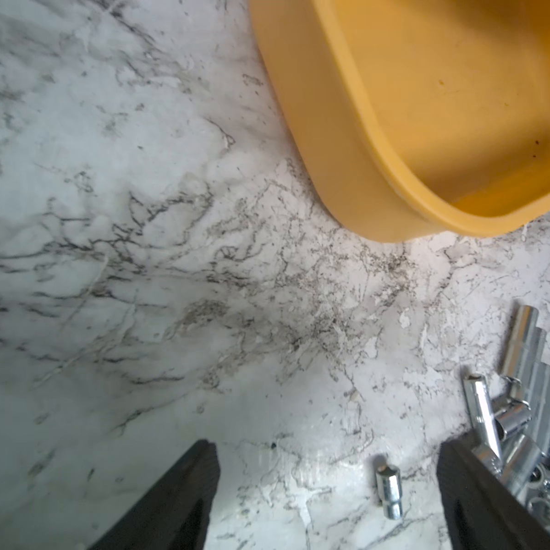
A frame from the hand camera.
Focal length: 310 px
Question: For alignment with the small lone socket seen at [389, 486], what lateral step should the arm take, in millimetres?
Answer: My estimate is 31 mm right.

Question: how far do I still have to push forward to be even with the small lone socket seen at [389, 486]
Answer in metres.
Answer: Around 0.023 m to go.

